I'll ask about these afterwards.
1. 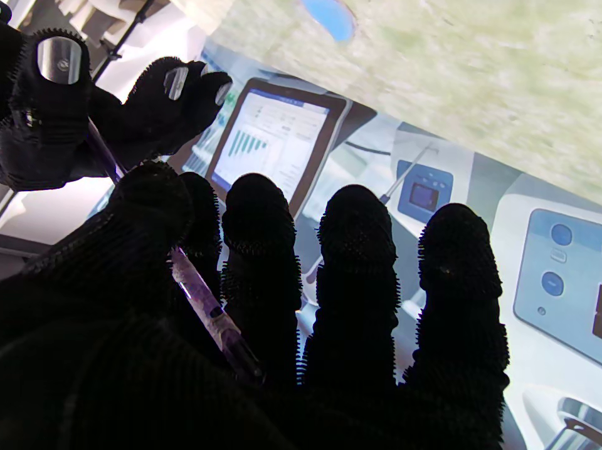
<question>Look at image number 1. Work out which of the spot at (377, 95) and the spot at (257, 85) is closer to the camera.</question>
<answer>the spot at (377, 95)</answer>
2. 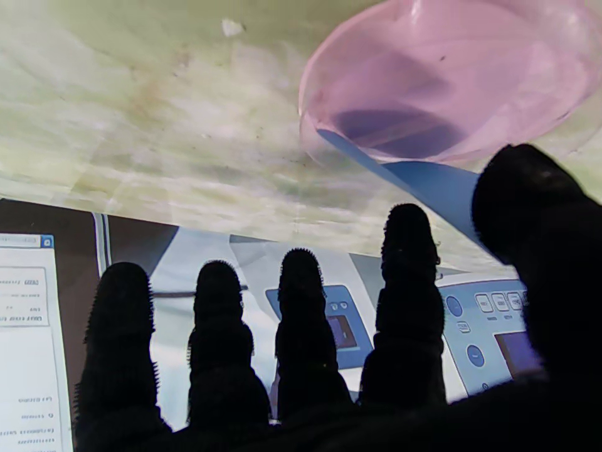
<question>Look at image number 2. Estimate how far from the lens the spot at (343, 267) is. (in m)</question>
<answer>0.444 m</answer>
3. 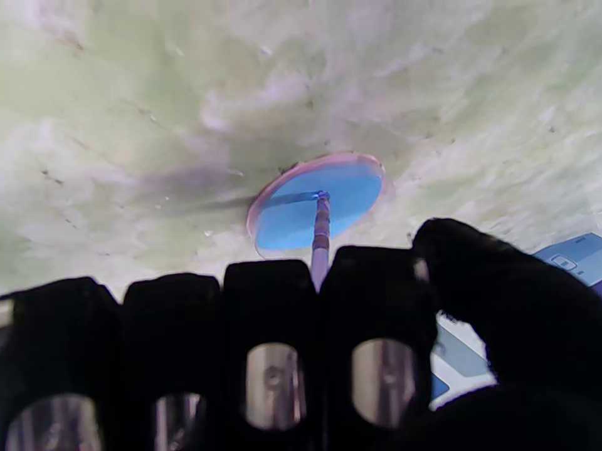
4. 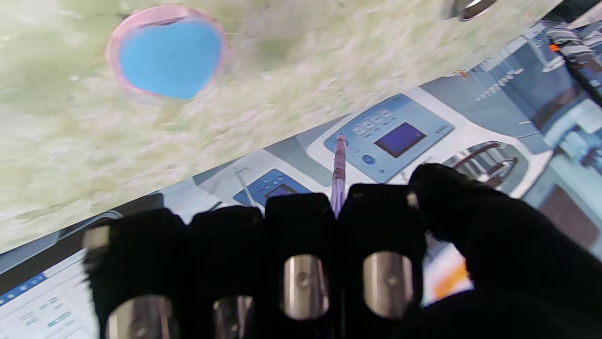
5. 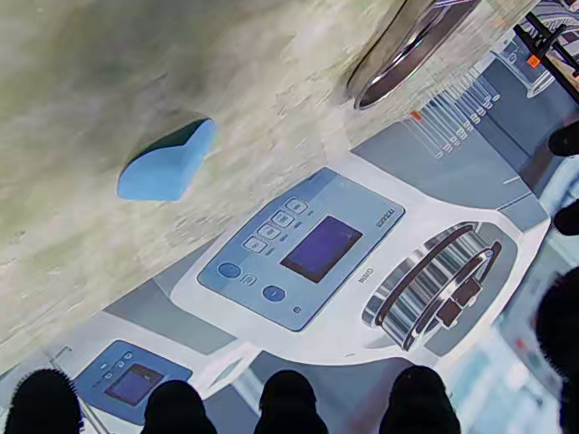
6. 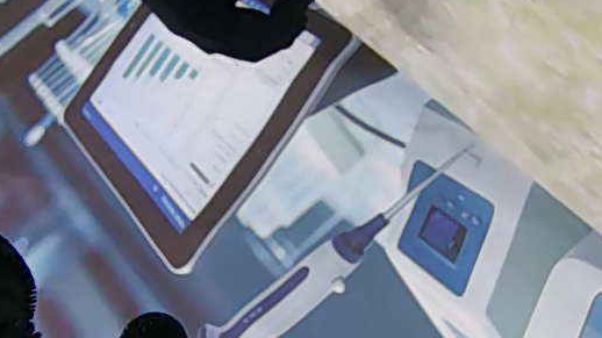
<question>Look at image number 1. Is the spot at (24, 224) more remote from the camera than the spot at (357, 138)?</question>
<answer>yes</answer>
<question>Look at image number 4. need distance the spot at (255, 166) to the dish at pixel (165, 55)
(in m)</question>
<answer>0.340 m</answer>
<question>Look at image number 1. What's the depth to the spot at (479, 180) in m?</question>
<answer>0.618 m</answer>
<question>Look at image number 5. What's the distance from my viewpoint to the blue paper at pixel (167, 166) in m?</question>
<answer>0.297 m</answer>
